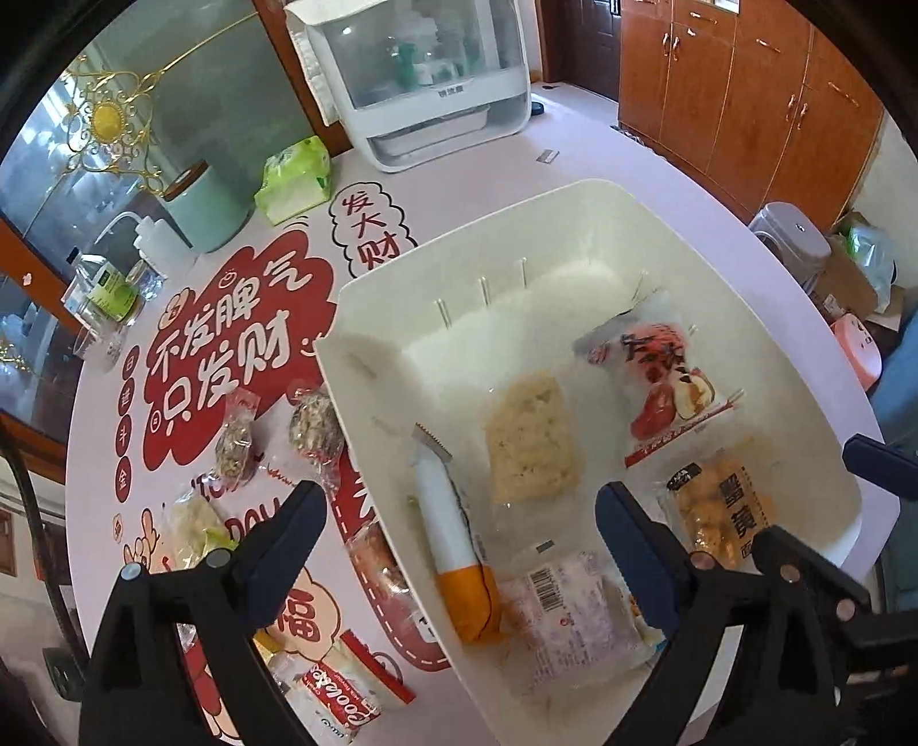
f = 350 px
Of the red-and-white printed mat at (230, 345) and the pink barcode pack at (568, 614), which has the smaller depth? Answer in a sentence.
For the red-and-white printed mat at (230, 345) versus the pink barcode pack at (568, 614), closer to the camera is the pink barcode pack.
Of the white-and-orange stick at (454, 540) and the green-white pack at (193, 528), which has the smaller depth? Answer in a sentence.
For the white-and-orange stick at (454, 540) versus the green-white pack at (193, 528), closer to the camera is the white-and-orange stick.
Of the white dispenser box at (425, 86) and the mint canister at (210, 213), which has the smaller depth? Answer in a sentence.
For the white dispenser box at (425, 86) versus the mint canister at (210, 213), closer to the camera is the white dispenser box.
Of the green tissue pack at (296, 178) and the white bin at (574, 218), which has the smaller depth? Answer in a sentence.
For the green tissue pack at (296, 178) versus the white bin at (574, 218), closer to the camera is the white bin.
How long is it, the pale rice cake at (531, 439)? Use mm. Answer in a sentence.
The longest side of the pale rice cake at (531, 439) is approximately 76 mm.
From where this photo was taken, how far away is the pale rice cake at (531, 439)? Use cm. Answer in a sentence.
The camera sees the pale rice cake at (531, 439) at a depth of 20.3 cm.
